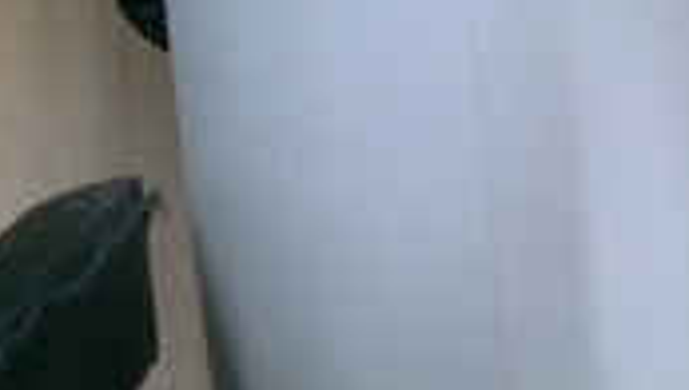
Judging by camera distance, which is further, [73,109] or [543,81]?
[73,109]

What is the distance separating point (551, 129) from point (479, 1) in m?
0.01

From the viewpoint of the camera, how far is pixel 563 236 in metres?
0.07

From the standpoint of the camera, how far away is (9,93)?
226mm

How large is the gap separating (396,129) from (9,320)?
33 mm

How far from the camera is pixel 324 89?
0.08m

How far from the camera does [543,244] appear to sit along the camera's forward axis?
0.07 m

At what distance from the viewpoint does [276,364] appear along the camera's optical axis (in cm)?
9.1

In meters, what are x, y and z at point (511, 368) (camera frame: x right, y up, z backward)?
(0.015, -0.015, -0.075)

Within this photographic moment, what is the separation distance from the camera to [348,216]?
0.09 m

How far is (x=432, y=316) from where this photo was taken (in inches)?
3.30

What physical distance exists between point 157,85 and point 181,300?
2.23 inches

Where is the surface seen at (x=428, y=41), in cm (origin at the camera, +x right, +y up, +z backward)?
(0.7, 1.2, -6.9)

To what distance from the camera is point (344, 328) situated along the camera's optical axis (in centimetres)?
8.6

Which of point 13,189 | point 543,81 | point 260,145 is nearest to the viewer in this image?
point 543,81

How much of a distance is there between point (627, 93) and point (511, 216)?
0.045 feet

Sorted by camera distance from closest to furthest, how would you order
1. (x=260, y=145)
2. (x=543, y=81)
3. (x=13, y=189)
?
(x=543, y=81) → (x=260, y=145) → (x=13, y=189)

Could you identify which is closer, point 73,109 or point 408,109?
point 408,109

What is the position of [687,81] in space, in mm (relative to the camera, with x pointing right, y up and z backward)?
(28, 9, -69)

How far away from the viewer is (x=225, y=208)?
9.4 centimetres

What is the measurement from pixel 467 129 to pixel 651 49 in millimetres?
16

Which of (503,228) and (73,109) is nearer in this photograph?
(503,228)
